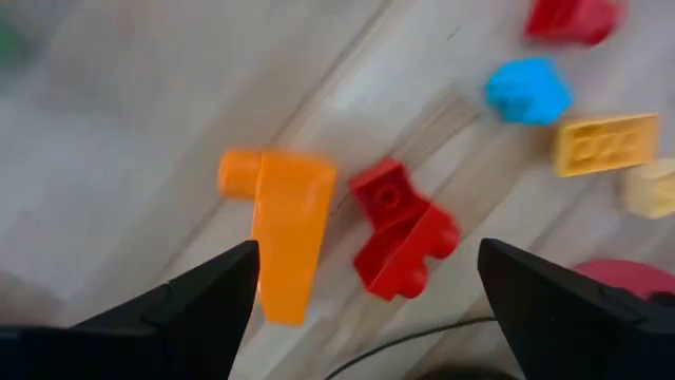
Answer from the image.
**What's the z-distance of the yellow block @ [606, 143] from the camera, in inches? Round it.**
8in.

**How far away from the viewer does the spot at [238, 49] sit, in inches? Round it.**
7in.

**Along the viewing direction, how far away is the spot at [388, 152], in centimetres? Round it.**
21cm.

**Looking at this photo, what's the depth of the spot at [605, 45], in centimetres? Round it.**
21cm.

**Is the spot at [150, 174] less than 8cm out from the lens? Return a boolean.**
False

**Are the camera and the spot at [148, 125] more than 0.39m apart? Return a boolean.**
False

